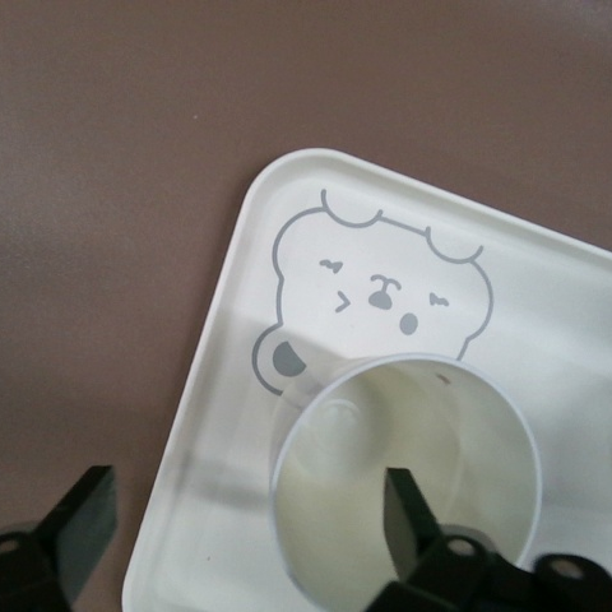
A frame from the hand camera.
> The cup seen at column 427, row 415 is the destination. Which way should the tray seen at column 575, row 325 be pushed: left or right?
left
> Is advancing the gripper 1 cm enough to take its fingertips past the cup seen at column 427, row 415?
no
